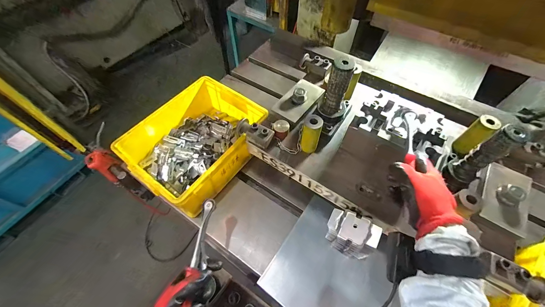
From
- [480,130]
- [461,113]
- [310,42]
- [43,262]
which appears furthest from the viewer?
[43,262]

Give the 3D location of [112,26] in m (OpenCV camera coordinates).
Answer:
(-1.498, -1.190, 2.170)

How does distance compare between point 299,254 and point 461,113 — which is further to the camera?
point 461,113

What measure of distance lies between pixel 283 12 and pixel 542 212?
1209 mm

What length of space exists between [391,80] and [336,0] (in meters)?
0.646

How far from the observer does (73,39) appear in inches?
77.76

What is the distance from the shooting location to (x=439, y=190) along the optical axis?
313 millimetres

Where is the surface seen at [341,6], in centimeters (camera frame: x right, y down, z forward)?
(8.6, -18.1, 28.6)

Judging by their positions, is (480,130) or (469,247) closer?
(469,247)

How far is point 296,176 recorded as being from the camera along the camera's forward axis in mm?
558

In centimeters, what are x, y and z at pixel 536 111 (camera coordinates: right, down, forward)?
(77.8, -12.2, 68.1)

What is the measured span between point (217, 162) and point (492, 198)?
0.599m

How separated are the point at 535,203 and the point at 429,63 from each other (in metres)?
0.708

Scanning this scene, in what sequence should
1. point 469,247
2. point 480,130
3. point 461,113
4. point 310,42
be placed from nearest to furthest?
point 469,247 < point 480,130 < point 461,113 < point 310,42

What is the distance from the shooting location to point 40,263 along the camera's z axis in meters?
1.472

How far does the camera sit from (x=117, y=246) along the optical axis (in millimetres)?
1584

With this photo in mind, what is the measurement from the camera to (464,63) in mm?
1046

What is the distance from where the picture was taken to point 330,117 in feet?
1.893

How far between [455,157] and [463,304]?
1.218 ft

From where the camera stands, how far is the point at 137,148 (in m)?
0.642

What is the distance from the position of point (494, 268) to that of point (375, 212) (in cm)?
20.4

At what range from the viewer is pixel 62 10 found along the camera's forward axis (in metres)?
1.760

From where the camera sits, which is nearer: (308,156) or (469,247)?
(469,247)
